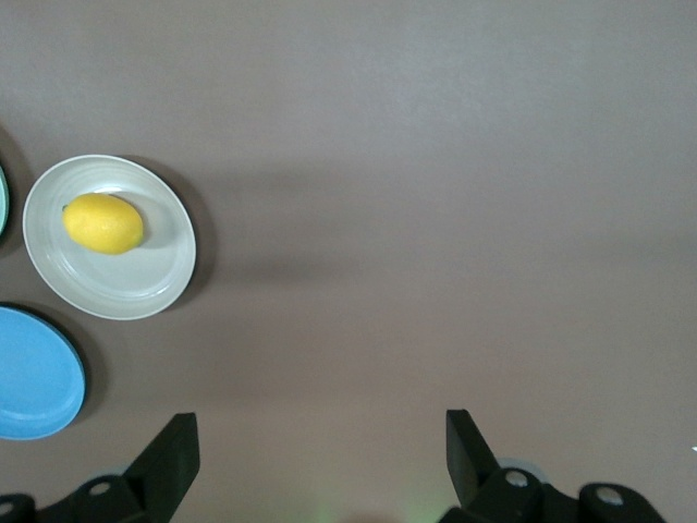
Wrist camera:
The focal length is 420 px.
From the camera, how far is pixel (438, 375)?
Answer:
56.2 centimeters
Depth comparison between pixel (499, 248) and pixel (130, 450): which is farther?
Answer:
pixel (130, 450)
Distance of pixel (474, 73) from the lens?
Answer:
45.1 centimeters
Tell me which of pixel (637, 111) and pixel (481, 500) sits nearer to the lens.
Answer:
pixel (481, 500)
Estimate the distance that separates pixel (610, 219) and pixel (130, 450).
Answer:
71.4 centimeters
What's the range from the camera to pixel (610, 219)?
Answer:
49.8 centimeters
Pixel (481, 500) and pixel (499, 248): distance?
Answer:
44.5 centimeters
